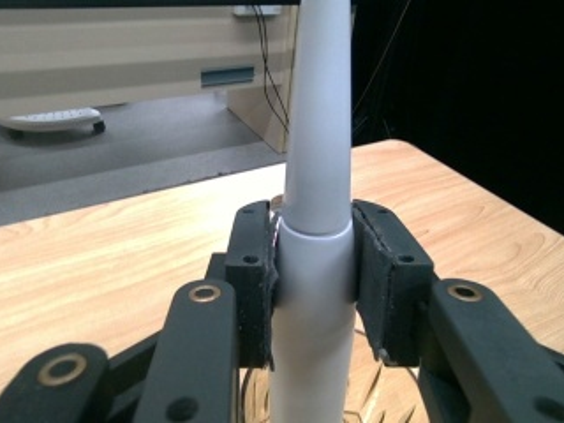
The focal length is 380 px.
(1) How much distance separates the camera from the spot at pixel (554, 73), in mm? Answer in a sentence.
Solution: The spot at pixel (554, 73) has a depth from the camera of 920 millimetres.
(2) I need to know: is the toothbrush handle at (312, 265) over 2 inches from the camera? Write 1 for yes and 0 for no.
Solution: 1
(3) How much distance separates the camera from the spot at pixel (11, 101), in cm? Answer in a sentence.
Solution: Seen from the camera, the spot at pixel (11, 101) lies at a depth of 108.3 centimetres.
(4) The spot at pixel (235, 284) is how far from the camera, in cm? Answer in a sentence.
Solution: From the lens, the spot at pixel (235, 284) is about 7.7 centimetres away.
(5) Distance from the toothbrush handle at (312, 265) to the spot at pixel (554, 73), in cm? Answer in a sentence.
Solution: In the real scene, the spot at pixel (554, 73) and the toothbrush handle at (312, 265) are separated by 110.4 centimetres, point to point.
